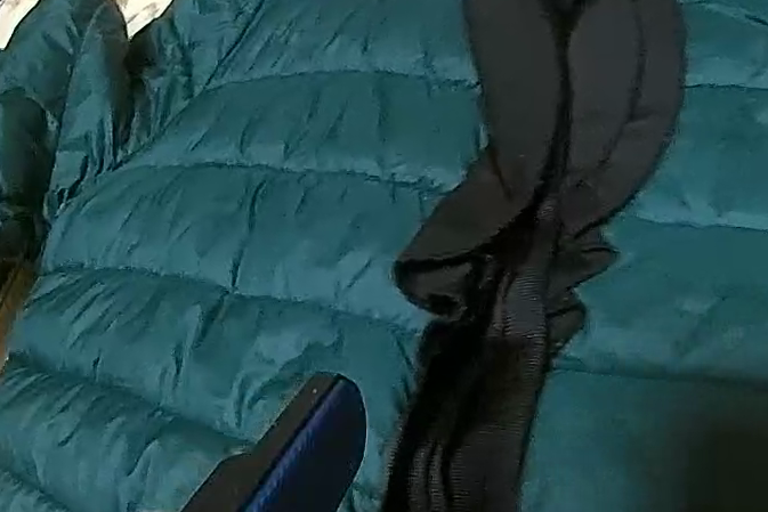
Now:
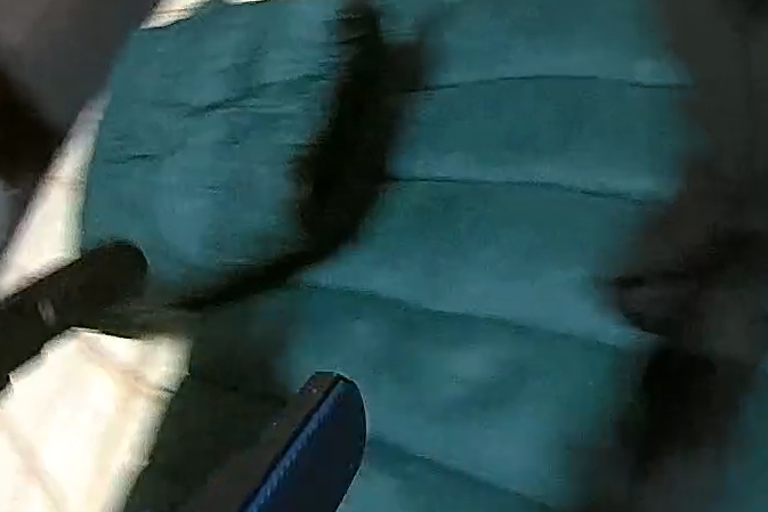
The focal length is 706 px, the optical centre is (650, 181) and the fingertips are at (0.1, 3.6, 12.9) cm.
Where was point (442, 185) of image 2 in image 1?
[257, 173]
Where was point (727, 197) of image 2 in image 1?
[531, 190]
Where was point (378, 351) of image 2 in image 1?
[187, 332]
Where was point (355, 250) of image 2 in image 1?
[171, 234]
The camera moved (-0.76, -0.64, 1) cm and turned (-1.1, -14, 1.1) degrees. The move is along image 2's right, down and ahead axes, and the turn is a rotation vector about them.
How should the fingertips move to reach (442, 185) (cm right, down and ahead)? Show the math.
Same point in image 1: (257, 173)
Lens distortion: too large to triangulate
Depth by eye ≈ 25.4 cm
Right of the camera ≈ -7.7 cm
Down from the camera ≈ 0.1 cm
From the fingertips = (right, down, depth) - fingertips = (-7.7, 0.1, 25.4) - (0.1, 3.6, 12.9) = (-7.8, -3.5, 12.5) cm
Between the fingers? no
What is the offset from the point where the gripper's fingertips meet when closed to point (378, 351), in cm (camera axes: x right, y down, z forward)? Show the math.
Same point in image 1: (187, 332)
Lens distortion: too large to triangulate
Depth by eye ≈ 21.6 cm
Right of the camera ≈ -9.0 cm
Down from the camera ≈ 5.6 cm
From the fingertips = (right, down, depth) - fingertips = (-9.0, 5.6, 21.6) - (0.1, 3.6, 12.9) = (-9.1, 2.0, 8.7) cm
Between the fingers? no
